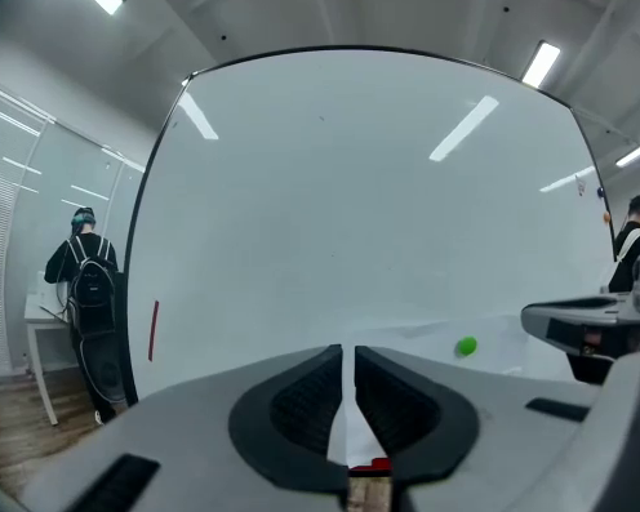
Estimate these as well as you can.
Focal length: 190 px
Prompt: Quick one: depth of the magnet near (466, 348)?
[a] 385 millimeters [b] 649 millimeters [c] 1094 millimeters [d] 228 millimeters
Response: [d] 228 millimeters

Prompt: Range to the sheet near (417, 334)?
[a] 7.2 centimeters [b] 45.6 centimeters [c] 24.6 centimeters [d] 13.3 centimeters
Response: [c] 24.6 centimeters

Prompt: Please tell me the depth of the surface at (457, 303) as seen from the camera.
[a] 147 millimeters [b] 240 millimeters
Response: [b] 240 millimeters

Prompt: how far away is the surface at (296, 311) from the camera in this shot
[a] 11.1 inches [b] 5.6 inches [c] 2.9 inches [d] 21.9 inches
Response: [a] 11.1 inches

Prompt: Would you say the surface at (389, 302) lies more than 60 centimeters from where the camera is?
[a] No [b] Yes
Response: [a] No

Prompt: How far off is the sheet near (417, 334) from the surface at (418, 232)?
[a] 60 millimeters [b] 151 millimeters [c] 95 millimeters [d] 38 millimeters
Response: [b] 151 millimeters

